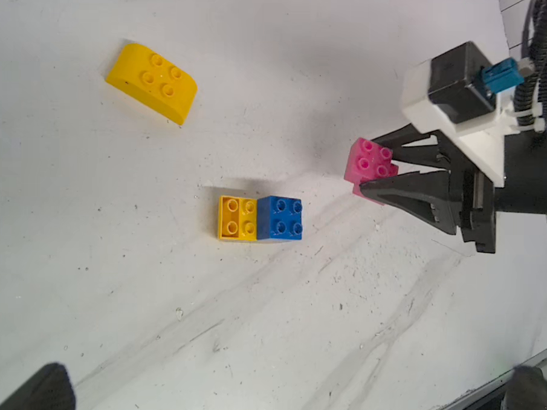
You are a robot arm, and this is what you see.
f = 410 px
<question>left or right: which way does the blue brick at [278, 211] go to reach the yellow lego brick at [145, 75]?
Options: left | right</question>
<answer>left</answer>
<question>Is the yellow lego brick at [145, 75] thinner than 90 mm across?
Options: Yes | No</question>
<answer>Yes</answer>
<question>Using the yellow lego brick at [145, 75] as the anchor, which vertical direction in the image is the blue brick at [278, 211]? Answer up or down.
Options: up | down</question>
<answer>down</answer>
